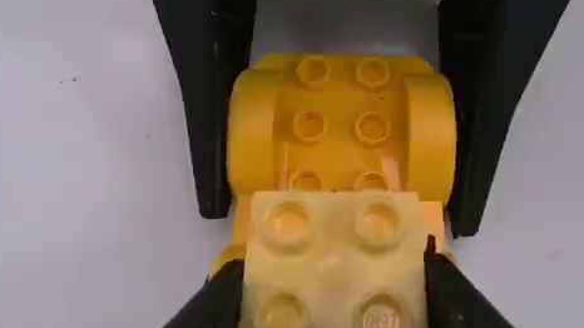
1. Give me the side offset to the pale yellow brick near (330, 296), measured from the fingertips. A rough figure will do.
left by 1 mm
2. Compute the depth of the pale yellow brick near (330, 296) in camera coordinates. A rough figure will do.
84 mm
